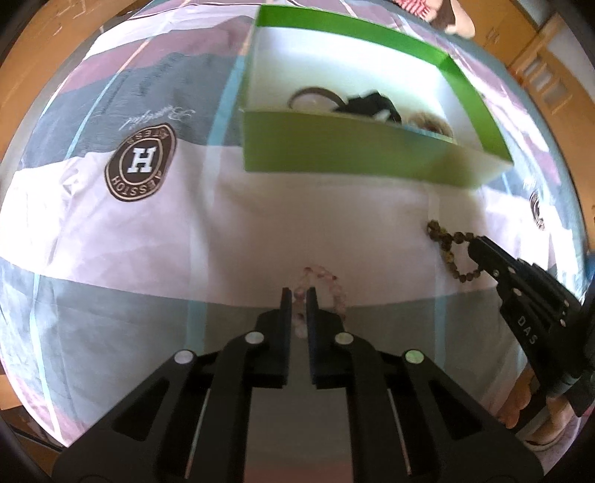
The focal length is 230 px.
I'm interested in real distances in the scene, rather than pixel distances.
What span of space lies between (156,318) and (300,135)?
0.16 meters

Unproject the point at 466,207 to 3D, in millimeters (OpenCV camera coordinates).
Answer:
(196, -33, 212)

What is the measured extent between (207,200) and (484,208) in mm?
313

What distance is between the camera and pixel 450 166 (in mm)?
172

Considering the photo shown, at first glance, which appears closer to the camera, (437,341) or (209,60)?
(437,341)

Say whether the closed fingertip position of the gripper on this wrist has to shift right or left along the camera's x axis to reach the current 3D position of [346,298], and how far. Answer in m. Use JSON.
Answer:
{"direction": "right", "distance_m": 0.037}

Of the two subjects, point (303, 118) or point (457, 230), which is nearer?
point (303, 118)

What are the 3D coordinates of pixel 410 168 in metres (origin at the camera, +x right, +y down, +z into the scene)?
(0.101, -0.061, 0.182)

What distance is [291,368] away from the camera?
5.71 inches

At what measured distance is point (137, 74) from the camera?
190 mm

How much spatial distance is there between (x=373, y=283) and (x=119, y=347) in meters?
0.21

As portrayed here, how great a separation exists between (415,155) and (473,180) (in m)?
0.11

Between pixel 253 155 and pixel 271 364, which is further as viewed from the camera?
pixel 253 155

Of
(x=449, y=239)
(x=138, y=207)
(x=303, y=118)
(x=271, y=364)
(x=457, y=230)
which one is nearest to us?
(x=271, y=364)

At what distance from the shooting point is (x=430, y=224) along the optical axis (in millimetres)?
190

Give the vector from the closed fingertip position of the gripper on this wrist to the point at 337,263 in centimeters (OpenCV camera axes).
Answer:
(3.0, -1.4, 4.0)

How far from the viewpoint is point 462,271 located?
7.47 inches

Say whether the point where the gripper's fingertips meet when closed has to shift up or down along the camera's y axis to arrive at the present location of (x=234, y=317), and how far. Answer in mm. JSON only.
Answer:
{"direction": "down", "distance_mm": 22}

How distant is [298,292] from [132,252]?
133 mm

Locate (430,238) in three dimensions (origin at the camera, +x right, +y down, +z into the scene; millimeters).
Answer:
(126, 2, 192)

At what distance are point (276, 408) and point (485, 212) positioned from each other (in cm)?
31.2

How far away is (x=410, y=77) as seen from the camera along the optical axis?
0.848 feet

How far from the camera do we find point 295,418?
134 mm

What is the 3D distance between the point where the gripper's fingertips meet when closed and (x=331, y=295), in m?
0.04

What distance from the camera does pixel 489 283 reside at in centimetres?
19.4

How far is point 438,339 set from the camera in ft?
0.55

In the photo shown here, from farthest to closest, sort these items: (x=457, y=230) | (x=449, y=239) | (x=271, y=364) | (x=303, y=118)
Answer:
(x=457, y=230) > (x=449, y=239) > (x=303, y=118) > (x=271, y=364)
